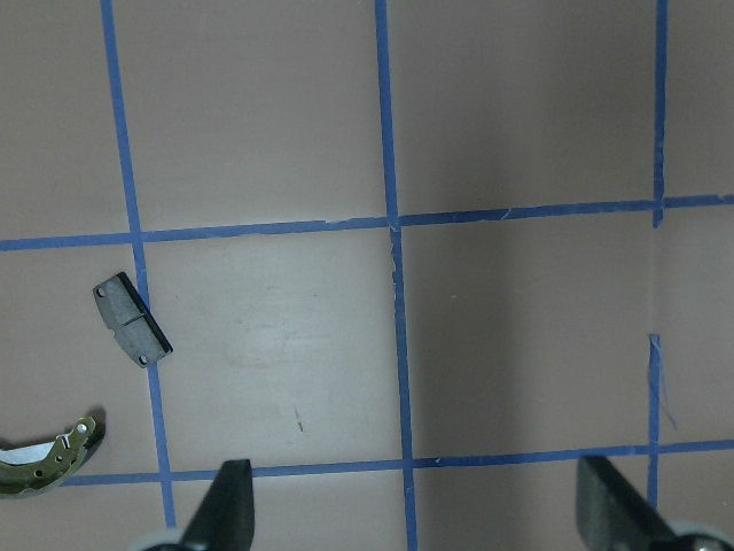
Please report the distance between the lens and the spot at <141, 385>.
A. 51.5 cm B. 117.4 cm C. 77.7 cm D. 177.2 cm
A
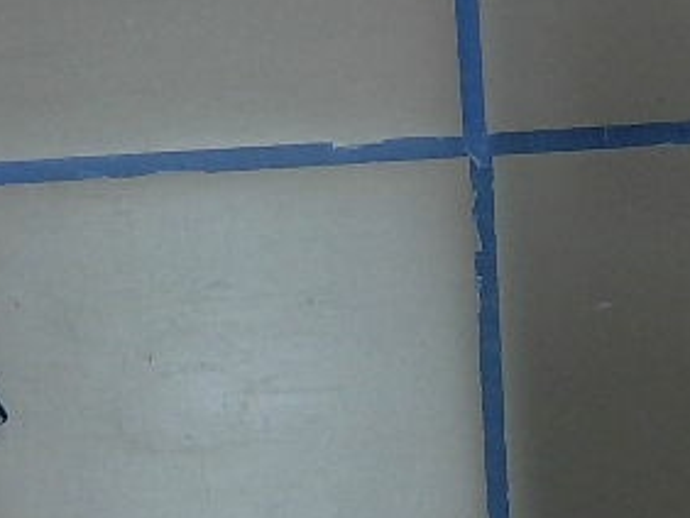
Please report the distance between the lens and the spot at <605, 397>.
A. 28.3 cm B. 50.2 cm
B
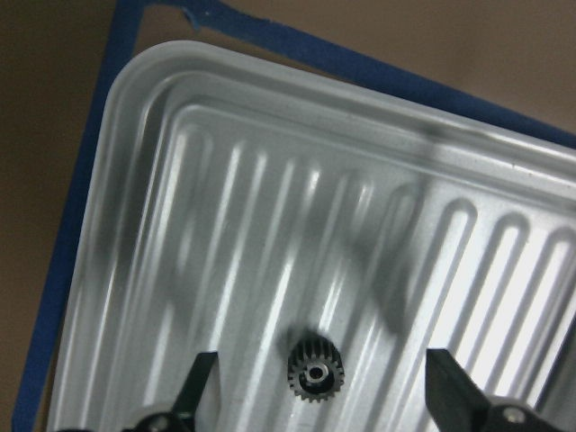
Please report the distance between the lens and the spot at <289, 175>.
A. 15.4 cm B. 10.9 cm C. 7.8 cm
A
